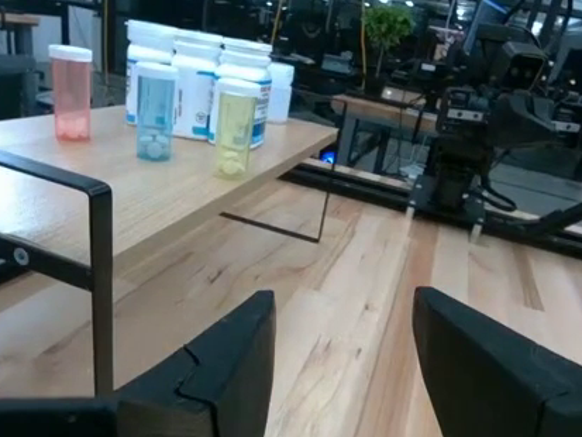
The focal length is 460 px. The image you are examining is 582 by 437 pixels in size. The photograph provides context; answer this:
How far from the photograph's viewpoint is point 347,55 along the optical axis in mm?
4318

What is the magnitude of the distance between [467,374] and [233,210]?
0.588 m

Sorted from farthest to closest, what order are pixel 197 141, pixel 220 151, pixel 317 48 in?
pixel 317 48, pixel 197 141, pixel 220 151

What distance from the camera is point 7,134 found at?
319 mm

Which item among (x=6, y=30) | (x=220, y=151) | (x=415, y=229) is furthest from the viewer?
(x=6, y=30)

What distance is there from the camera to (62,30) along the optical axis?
455.6cm

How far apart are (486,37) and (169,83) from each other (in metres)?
0.476

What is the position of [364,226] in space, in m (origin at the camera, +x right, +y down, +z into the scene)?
(0.109, 0.012, 0.675)

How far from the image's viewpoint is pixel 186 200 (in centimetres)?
26.0

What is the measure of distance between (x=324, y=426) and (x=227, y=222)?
348 millimetres

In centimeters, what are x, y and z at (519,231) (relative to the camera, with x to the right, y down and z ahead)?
(36.1, 2.1, 70.9)

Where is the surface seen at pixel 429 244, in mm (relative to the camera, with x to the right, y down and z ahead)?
(198, 38, 649)

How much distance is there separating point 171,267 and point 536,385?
0.451 m

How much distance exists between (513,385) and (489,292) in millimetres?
527

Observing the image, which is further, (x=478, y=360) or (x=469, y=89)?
(x=469, y=89)

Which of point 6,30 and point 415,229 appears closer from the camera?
point 415,229

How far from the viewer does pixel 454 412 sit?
0.083 meters

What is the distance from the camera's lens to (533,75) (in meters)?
0.556

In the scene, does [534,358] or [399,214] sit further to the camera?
[399,214]

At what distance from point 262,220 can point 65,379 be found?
358 millimetres

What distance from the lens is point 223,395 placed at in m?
0.062

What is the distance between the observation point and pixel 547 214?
0.700 meters

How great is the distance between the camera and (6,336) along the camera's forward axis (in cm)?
34.9
